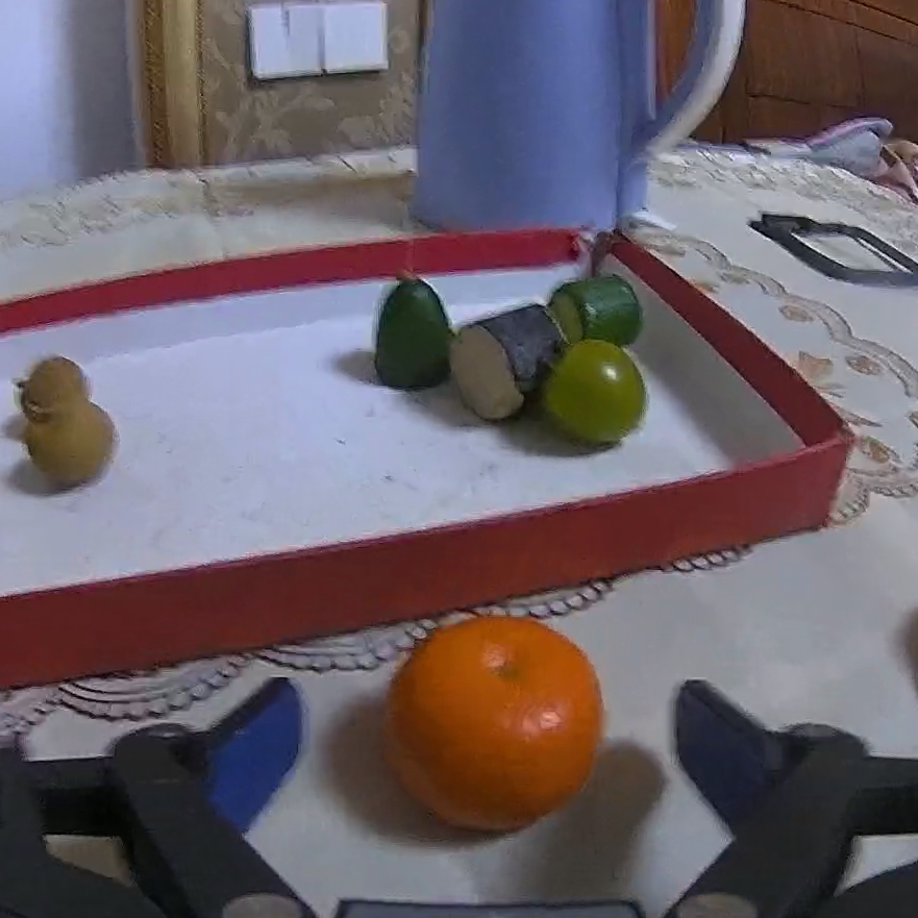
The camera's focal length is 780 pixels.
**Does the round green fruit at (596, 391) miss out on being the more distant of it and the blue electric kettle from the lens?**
yes

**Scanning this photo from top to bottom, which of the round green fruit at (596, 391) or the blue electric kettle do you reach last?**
the round green fruit

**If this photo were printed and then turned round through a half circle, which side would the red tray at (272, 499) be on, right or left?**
right

